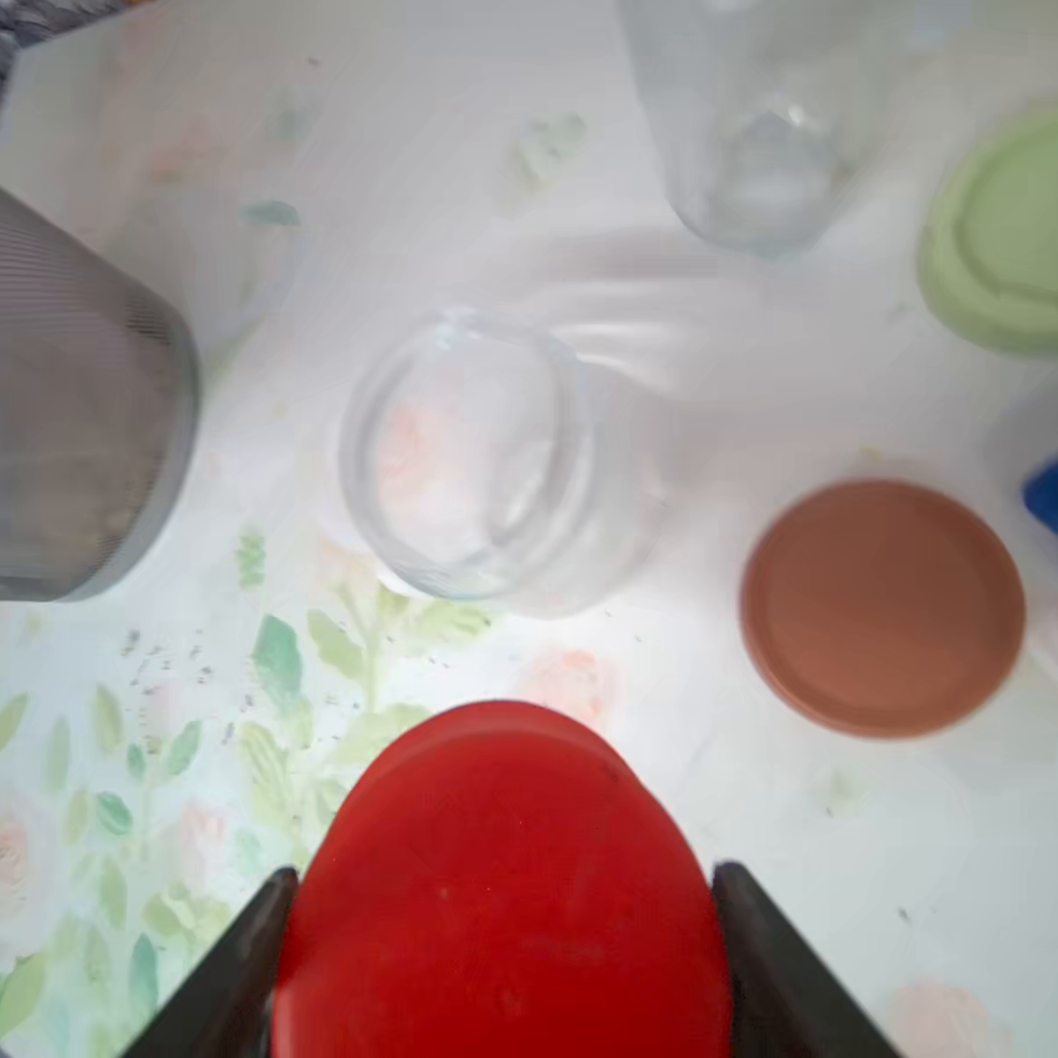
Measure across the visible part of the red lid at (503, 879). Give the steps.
Actual span ≈ 5.6 cm
Edges: (303, 879), (704, 879)
Apparent span = 704 - 303 = 401 px
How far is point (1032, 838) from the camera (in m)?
0.187
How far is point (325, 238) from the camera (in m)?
0.358
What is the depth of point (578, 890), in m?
0.076
